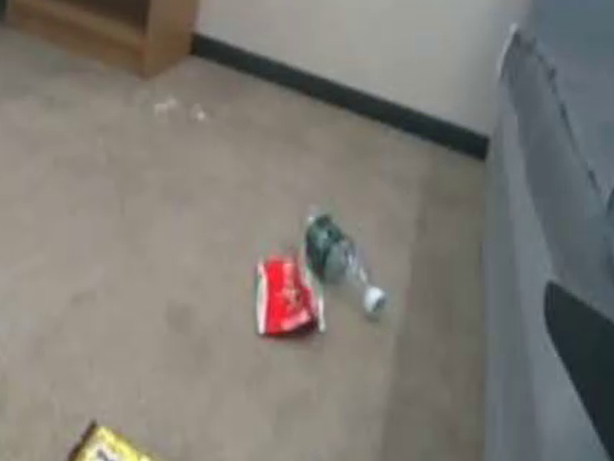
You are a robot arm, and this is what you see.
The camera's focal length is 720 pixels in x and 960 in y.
How far from the camera would you say the red wrapper at column 284, row 296 is?
Answer: 100 cm
Let me check the distance from the point at column 322, row 21 to the point at column 467, row 102.
Answer: 40 cm
Range to the point at column 355, row 93?
Answer: 194 cm
